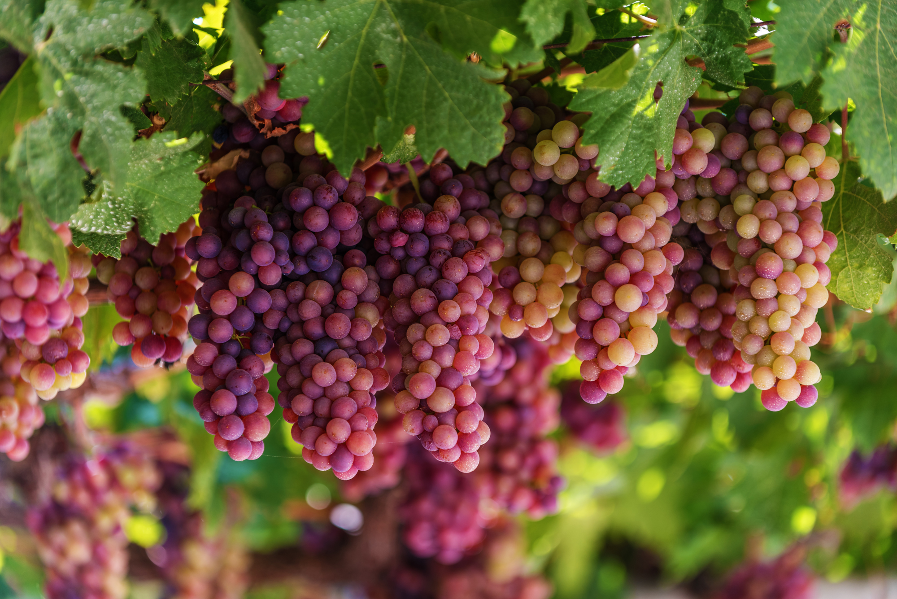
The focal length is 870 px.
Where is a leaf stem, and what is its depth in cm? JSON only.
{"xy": [844, 137], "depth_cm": 51.7}
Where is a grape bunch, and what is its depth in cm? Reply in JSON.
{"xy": [287, 303], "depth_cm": 47.1}
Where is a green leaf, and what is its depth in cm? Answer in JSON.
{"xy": [147, 191], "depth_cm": 47.7}
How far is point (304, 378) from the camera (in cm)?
45.5
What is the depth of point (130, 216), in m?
0.482
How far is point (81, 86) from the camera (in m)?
0.425
